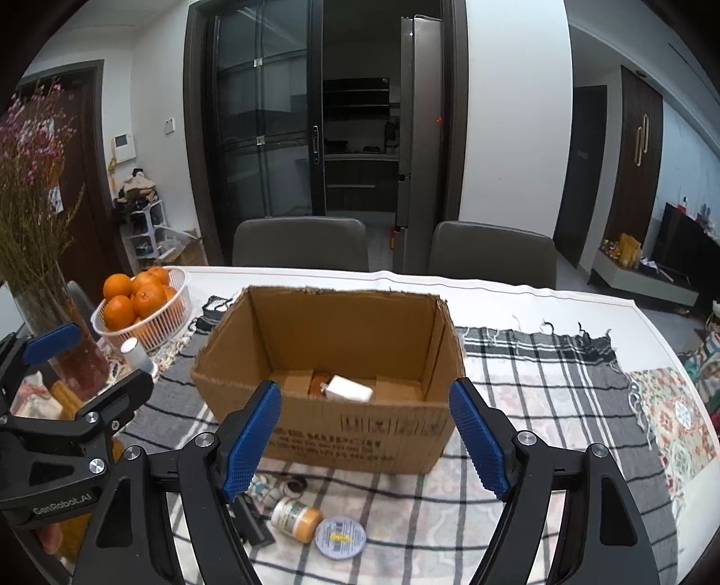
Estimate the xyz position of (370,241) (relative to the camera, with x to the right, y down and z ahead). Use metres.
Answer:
(0.055, -0.652, 2.615)

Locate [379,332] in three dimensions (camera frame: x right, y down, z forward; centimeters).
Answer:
(1.8, 2.7, 33.3)

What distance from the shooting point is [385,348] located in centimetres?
34.7

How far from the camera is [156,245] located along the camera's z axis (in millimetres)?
1405

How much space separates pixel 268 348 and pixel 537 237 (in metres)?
0.701

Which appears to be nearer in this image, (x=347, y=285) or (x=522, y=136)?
(x=347, y=285)

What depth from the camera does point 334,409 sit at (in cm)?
19.4

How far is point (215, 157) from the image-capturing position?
1.337 m

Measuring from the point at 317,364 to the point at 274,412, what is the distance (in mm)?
273

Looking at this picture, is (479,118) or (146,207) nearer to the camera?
(479,118)

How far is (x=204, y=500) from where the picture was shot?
4.8 cm

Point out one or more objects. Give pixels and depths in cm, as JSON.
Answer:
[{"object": "small white-capped bottle", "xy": [137, 356], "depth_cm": 33.8}, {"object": "small orange-capped bottle", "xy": [295, 518], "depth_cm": 19.9}, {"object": "open cardboard box", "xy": [360, 432], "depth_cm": 21.1}, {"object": "round blue-white tin", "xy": [341, 537], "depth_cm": 20.0}]

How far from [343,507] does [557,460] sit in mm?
258

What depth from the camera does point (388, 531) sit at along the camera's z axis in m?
0.218

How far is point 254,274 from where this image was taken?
2.137 feet

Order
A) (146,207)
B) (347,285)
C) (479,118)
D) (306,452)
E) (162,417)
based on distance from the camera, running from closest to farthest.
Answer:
(306,452)
(162,417)
(347,285)
(479,118)
(146,207)

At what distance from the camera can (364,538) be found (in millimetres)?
199

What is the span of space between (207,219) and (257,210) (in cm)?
35.8
